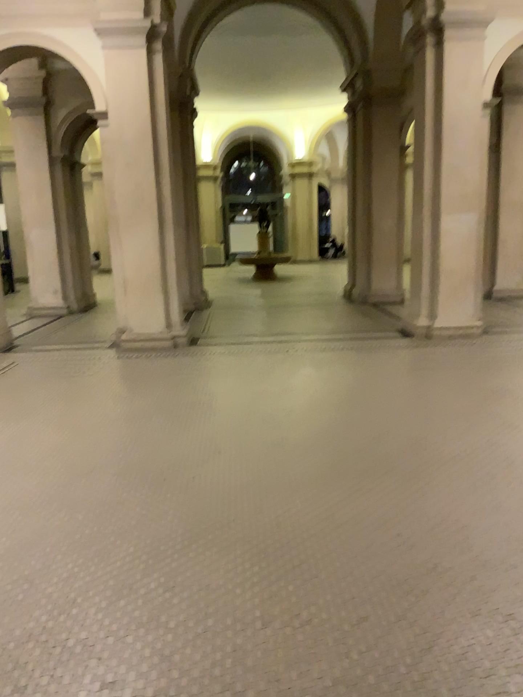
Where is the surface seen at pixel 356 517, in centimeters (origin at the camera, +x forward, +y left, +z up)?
(322, -54, -98)

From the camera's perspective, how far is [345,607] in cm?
244

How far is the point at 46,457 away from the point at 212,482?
4.39ft

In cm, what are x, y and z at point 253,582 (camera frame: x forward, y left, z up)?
(263, 3, -110)

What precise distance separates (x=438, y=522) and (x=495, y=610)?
74 cm

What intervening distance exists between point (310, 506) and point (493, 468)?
4.37 ft

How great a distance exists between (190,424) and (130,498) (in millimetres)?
1291

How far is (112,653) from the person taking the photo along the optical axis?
2219 mm

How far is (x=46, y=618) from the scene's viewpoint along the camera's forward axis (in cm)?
243

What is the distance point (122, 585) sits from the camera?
2.64 m

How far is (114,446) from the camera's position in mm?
4371

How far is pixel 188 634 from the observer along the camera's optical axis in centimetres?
231

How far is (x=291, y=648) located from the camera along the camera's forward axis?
222 centimetres

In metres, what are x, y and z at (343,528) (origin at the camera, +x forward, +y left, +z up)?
(3.10, -0.44, -1.01)

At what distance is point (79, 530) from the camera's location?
3.15 m

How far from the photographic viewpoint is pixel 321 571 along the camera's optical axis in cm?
270
